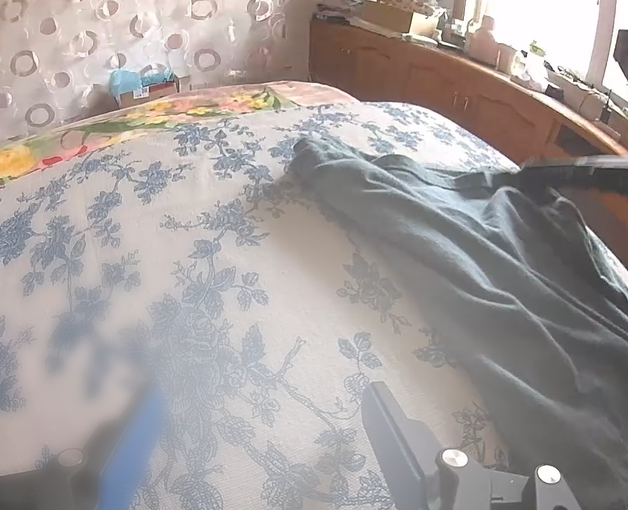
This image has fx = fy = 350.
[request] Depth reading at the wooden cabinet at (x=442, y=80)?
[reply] 126.9 cm
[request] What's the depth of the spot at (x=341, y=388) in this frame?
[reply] 12.7 cm
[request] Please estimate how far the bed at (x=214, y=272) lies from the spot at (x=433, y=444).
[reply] 12.2 cm
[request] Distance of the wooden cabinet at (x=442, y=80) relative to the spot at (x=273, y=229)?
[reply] 141.2 cm
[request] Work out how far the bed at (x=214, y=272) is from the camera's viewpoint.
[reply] 16.2 cm
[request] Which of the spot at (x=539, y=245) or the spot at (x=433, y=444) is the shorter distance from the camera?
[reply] The spot at (x=433, y=444)
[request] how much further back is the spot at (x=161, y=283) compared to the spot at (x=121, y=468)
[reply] 9.0 cm
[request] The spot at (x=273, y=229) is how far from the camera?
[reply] 19.0 cm
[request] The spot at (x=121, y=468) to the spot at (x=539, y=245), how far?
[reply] 23.8 cm
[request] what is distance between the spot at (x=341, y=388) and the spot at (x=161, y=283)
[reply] 9.4 cm
